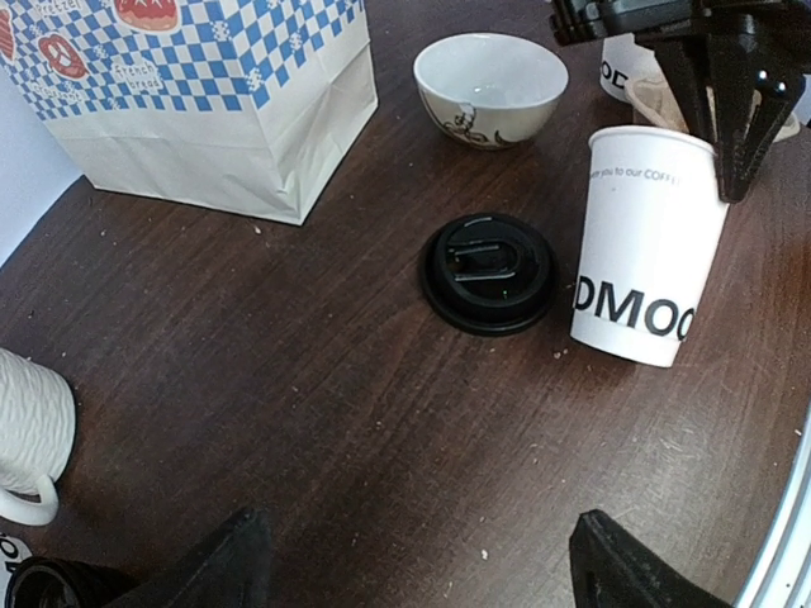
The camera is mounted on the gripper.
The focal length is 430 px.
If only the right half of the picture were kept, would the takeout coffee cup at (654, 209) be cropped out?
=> no
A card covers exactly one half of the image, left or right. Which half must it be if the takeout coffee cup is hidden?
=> right
